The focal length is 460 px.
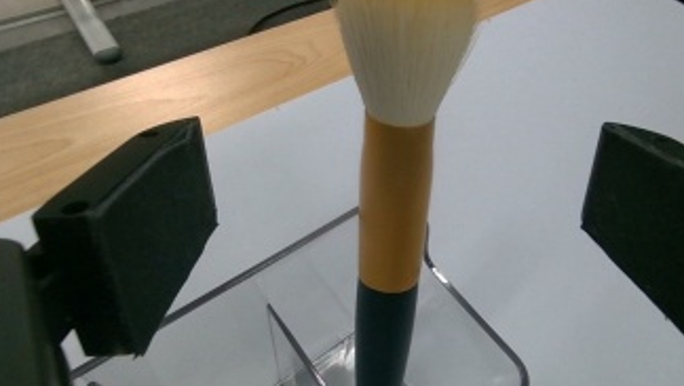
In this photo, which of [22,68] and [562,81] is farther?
[22,68]

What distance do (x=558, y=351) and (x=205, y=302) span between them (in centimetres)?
17.2

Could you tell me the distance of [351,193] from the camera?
256 mm

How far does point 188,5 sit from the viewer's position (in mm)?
1499

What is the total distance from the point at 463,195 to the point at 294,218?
9.6 centimetres

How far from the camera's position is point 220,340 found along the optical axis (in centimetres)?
12.7

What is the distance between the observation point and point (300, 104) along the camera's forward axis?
297mm

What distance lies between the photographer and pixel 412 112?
94 millimetres

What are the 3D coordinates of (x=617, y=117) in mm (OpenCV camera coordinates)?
(194, -53, 307)

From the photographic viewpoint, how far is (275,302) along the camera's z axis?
0.131 m

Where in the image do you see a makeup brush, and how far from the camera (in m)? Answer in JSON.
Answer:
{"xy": [397, 176], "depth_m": 0.102}

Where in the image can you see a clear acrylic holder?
(476, 357)

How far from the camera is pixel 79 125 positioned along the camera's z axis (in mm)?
301

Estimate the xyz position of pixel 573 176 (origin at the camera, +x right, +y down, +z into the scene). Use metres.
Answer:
(0.143, -0.010, 0.273)

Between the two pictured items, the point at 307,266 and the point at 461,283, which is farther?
the point at 461,283

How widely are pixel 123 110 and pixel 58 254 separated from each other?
271 millimetres

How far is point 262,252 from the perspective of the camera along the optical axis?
0.231 meters

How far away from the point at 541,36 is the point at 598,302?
231mm

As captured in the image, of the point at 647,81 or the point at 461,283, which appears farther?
the point at 647,81
